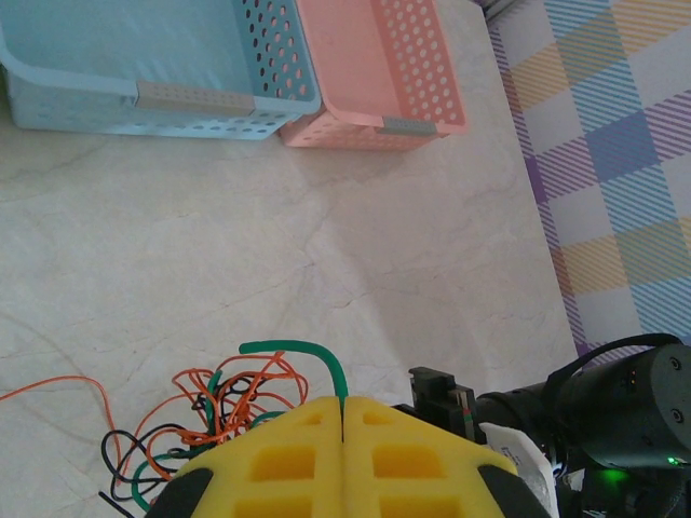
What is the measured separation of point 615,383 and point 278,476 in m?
0.21

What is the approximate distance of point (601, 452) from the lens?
224mm

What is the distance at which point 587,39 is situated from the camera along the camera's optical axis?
0.69 meters

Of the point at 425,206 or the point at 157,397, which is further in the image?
the point at 425,206

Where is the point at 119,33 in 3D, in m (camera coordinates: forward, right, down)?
(0.334, -0.175, -0.180)

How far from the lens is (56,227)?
0.926ft

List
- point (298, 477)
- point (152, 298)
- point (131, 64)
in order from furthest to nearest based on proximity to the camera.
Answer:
1. point (131, 64)
2. point (152, 298)
3. point (298, 477)

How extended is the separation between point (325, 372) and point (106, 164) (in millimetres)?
247

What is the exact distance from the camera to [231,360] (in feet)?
1.10

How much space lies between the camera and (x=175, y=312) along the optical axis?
31.7cm

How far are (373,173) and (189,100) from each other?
251 mm

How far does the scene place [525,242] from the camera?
0.66 metres

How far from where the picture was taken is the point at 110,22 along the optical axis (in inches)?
13.06

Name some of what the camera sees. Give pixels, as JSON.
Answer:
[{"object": "green cable", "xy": [290, 348]}]

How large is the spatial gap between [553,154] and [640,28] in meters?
0.21

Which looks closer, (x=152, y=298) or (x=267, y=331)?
(x=152, y=298)

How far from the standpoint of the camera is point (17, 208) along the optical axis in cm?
27.2

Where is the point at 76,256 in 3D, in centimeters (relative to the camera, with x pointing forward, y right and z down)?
(28.6, -17.9, -0.3)
